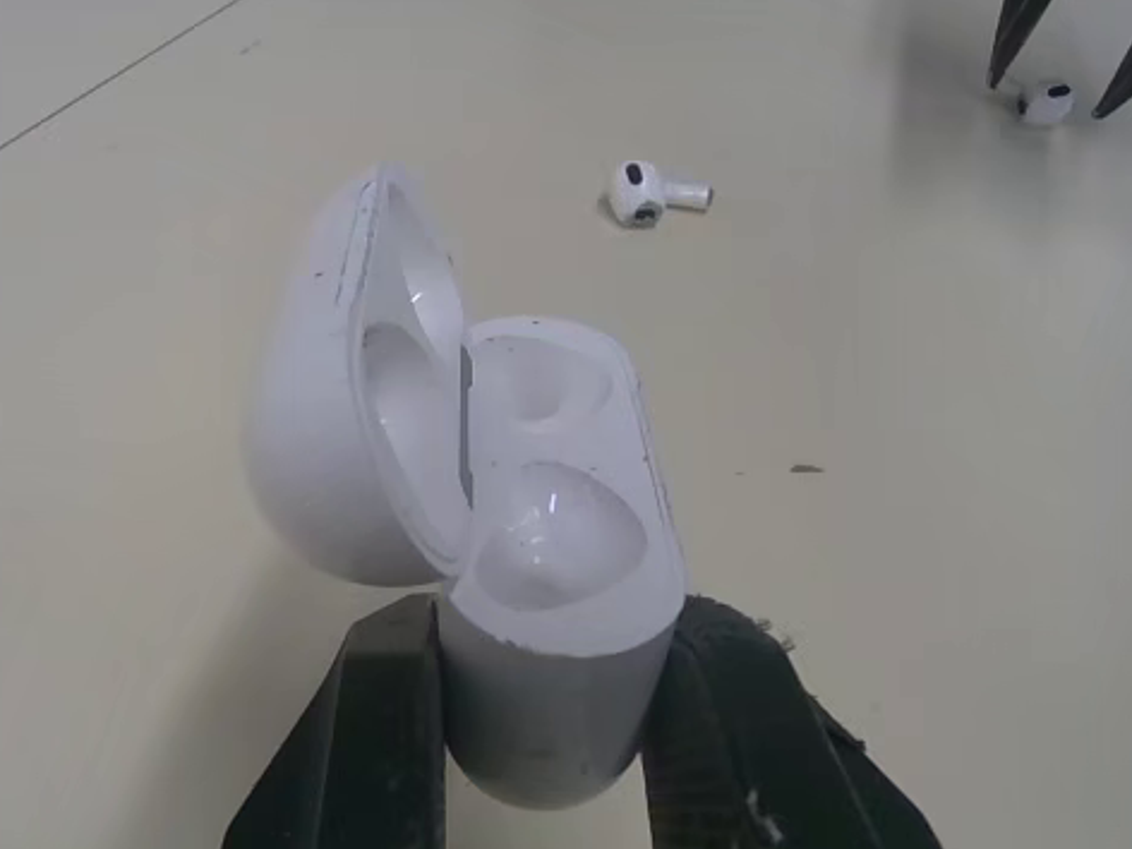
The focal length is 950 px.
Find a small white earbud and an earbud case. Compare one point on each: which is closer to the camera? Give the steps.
Small white earbud: at (1046, 101), depth: about 29.3 cm
Earbud case: at (428, 447), depth: about 8.4 cm
Compare the depths: 8.4 < 29.3
Closer: earbud case
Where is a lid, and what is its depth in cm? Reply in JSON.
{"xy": [353, 435], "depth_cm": 6.7}
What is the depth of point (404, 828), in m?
0.06
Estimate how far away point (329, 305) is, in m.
0.07
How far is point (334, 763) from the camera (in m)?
0.07
